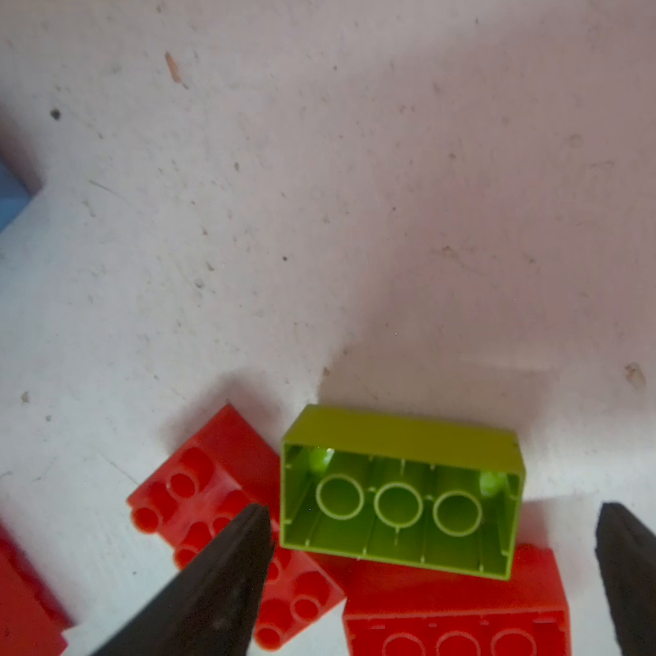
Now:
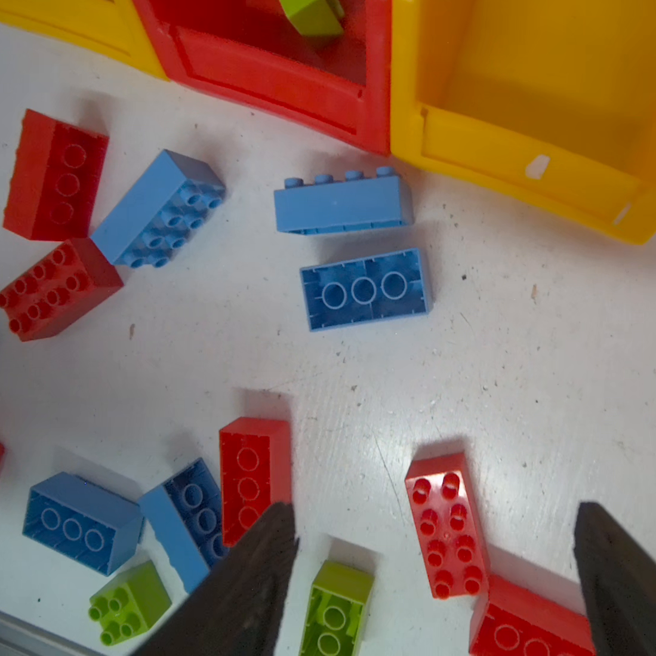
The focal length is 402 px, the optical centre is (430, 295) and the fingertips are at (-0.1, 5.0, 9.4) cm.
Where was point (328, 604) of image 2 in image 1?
out of view
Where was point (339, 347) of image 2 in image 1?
out of view
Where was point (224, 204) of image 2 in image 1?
out of view
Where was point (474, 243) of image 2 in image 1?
[33, 41]
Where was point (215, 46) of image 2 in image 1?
out of view
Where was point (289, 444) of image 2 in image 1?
[0, 528]
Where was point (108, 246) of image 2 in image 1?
out of view
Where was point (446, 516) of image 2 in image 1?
[214, 518]
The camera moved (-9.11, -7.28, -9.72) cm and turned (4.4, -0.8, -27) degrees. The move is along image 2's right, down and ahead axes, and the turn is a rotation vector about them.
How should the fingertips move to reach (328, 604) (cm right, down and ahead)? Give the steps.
Match in image 1: out of view, so can't triangulate
Depth by eye ~ 22.7 cm
Right of the camera ~ -5.7 cm
Down from the camera ~ 16.3 cm
Offset = (right, down, depth) - fingertips = (-5.7, 16.3, 22.7) - (-0.1, 5.0, 9.4) = (-5.6, 11.3, 13.3) cm
Between the fingers? no
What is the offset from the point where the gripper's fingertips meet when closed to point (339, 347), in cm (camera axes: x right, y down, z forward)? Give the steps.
Match in image 1: out of view, so can't triangulate
Depth by eye ~ 23.2 cm
Right of the camera ~ -5.2 cm
Down from the camera ~ 2.8 cm
Offset = (right, down, depth) - fingertips = (-5.2, 2.8, 23.2) - (-0.1, 5.0, 9.4) = (-5.1, -2.2, 13.8) cm
Between the fingers? no
